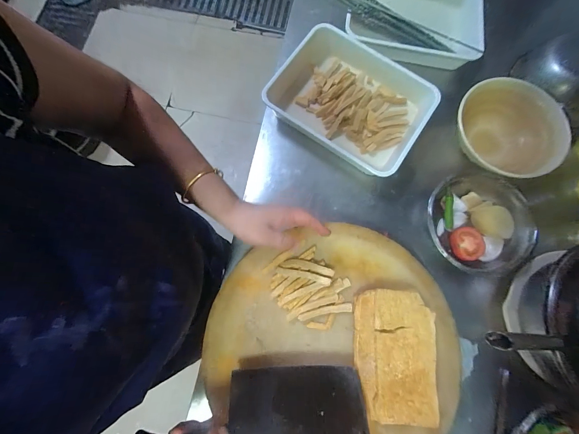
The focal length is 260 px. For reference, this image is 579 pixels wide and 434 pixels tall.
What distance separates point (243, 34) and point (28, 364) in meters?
1.996

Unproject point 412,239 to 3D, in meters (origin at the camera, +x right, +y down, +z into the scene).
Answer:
(0.261, 0.047, 0.548)

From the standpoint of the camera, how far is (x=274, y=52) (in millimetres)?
1597

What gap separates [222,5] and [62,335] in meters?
2.617

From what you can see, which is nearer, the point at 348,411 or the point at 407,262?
the point at 348,411

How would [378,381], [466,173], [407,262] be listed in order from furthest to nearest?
[466,173], [407,262], [378,381]

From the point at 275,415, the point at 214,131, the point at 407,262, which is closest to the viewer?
the point at 275,415

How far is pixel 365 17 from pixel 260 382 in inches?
30.46

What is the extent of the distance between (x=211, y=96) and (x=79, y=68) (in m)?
1.738

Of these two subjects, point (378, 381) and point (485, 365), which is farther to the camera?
point (485, 365)

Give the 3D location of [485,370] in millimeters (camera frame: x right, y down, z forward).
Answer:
(373, 291, 491)

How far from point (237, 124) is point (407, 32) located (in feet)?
3.279

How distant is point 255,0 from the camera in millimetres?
1907

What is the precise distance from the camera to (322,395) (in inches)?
14.87

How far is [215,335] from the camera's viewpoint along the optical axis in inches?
16.85

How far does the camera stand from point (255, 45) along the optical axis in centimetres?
166.6

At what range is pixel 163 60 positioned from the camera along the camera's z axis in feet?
5.871

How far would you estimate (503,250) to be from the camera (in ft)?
1.700

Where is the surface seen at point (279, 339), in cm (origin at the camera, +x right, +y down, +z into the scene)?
(-1.8, 20.7, 43.7)

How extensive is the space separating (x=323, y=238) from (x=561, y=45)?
717 mm

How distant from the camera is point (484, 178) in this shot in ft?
1.688

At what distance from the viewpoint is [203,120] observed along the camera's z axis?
142.0 centimetres

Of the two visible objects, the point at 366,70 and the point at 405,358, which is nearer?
the point at 405,358
